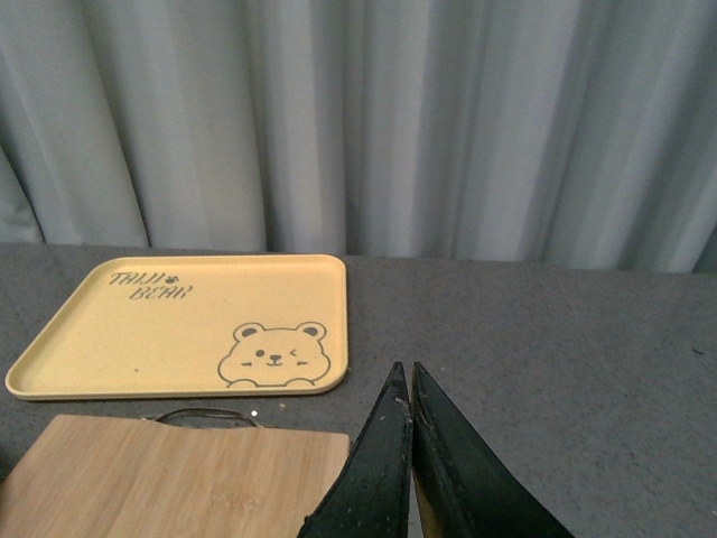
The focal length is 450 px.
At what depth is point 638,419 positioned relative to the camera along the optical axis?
1.245ft

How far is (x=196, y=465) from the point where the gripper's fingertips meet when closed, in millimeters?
278

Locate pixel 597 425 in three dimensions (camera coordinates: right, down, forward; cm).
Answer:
(20.2, 12.7, 37.4)

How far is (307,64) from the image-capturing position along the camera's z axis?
480 mm

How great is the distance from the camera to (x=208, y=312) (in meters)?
0.503

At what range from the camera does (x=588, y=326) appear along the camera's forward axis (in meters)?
0.488

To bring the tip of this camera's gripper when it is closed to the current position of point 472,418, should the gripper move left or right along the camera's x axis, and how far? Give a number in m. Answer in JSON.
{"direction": "right", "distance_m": 0.088}

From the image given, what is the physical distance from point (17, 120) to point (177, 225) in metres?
0.215

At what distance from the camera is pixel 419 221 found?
23.28 inches

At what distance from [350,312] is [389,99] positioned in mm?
254

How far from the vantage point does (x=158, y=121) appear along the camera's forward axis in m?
0.518

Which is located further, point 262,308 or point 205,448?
point 262,308

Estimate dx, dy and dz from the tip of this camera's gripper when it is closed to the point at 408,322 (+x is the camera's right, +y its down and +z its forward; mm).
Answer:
(46, 30, 394)

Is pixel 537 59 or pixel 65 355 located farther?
pixel 537 59

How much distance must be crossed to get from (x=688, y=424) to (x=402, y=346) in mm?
255

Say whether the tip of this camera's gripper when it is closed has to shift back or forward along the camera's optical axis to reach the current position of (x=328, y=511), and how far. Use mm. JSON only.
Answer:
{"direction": "back", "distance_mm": 40}

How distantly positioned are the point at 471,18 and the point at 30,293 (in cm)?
60.5

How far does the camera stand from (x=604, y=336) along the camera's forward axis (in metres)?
0.473

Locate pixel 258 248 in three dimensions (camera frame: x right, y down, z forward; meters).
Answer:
(-0.140, -0.036, 0.618)

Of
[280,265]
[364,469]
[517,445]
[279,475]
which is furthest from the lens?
[280,265]

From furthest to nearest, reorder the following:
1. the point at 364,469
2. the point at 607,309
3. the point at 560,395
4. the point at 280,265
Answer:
the point at 280,265, the point at 607,309, the point at 560,395, the point at 364,469

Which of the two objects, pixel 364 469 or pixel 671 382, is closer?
pixel 364 469

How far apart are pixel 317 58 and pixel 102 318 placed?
371 mm

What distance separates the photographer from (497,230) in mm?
597

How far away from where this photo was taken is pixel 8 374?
403 mm

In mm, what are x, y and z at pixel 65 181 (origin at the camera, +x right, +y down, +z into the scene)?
(-363, -116, 547)
